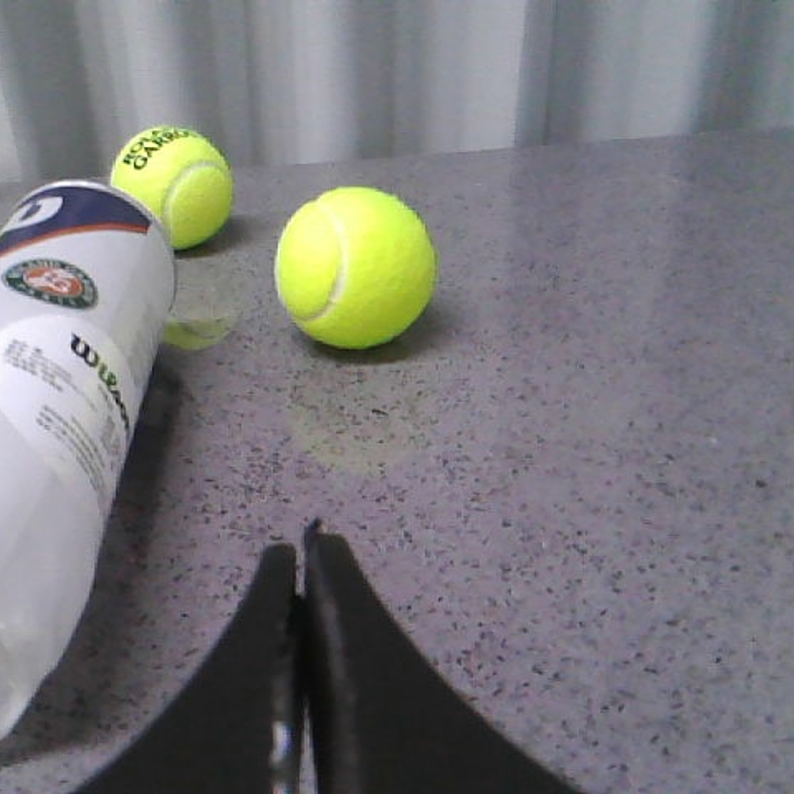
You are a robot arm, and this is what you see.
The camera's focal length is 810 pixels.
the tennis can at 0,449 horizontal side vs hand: left
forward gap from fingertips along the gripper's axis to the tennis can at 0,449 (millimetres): 68
